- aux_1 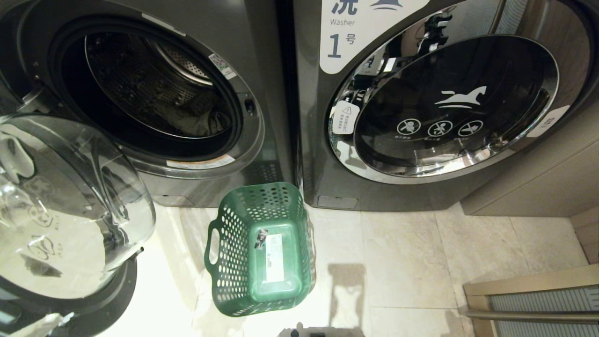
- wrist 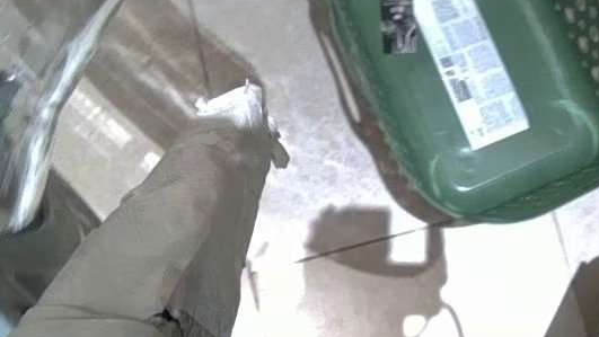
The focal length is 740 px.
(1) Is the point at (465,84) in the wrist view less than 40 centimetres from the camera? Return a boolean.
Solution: false
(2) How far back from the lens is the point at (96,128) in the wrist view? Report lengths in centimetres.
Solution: 84.7 centimetres
